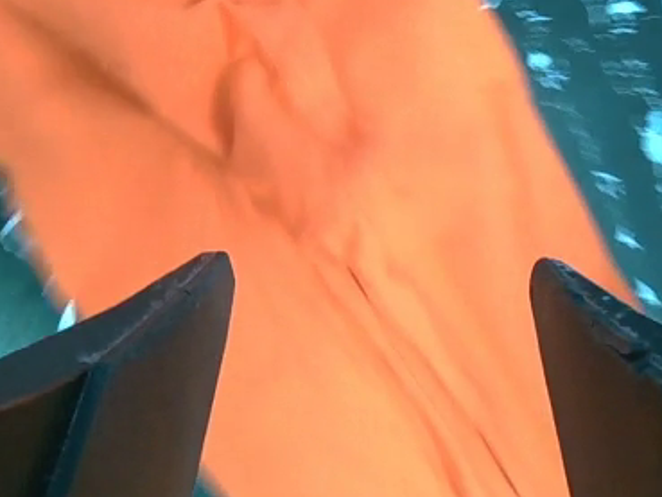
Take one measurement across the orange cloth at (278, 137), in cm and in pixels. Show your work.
Real span ≈ 20.5 cm
Endpoints: (42, 251), (500, 32)
Span in the image = √((500 - 42)² + (251 - 32)²) = 508 px
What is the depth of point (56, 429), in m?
0.074
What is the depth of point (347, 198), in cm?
28.9
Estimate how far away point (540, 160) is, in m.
0.329
